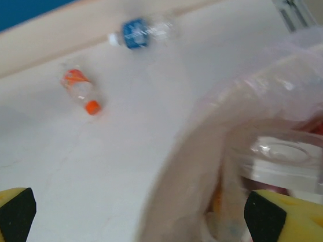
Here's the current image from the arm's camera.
Question: Would a 100 centimetres advance of the TCP along its approach vector fall short of the orange-labelled bottle seen at <77, 86>? Yes or no?
Answer: No

Question: Is the orange-labelled bottle seen at <77, 86> to the gripper's left or to its right?
Answer: Left

